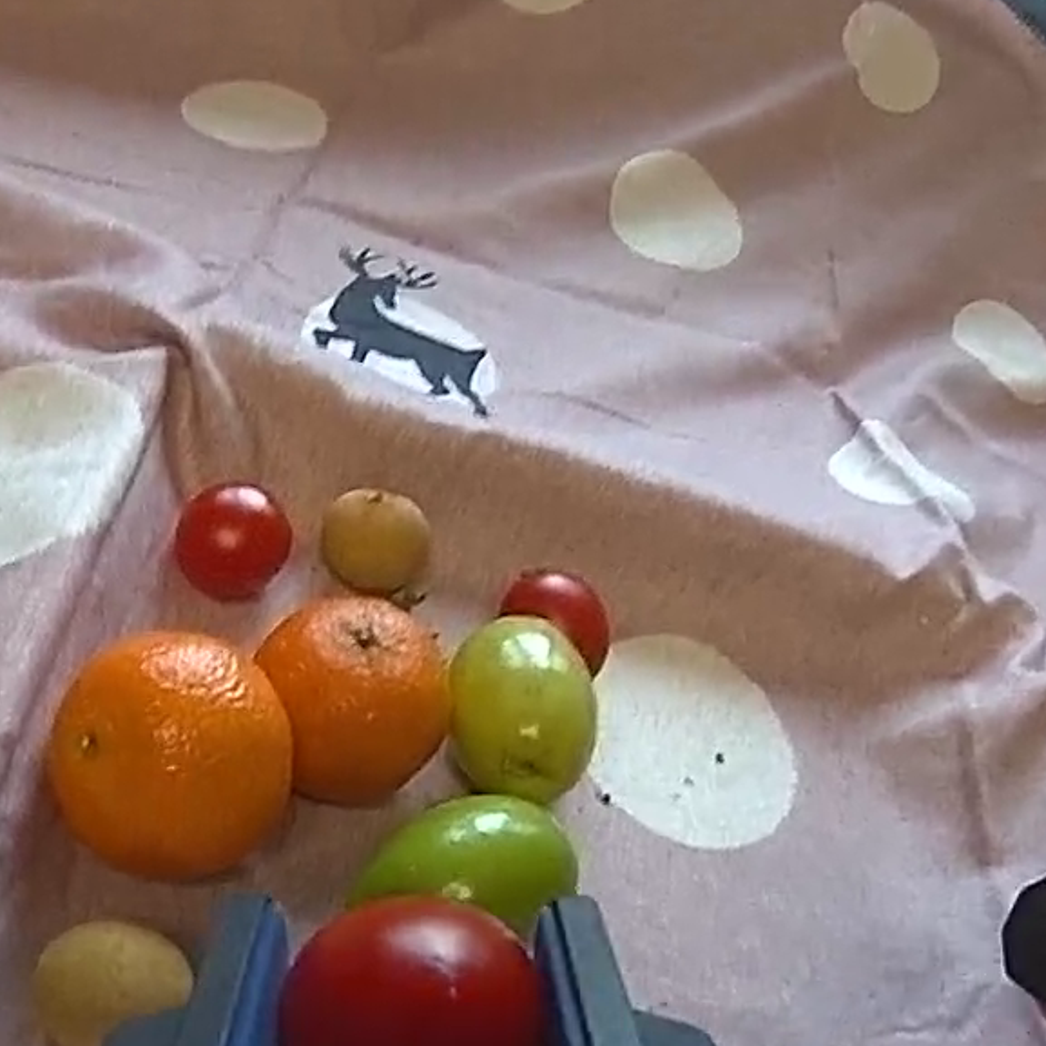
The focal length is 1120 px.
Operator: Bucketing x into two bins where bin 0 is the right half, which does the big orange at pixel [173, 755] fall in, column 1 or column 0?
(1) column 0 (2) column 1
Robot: 2
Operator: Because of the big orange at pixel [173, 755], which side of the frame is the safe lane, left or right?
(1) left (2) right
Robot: 2
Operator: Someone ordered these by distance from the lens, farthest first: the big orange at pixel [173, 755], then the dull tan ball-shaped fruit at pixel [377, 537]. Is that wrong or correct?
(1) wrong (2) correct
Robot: 1
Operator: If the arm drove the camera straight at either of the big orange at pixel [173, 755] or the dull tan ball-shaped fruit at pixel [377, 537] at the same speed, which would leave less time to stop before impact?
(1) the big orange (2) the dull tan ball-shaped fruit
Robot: 1
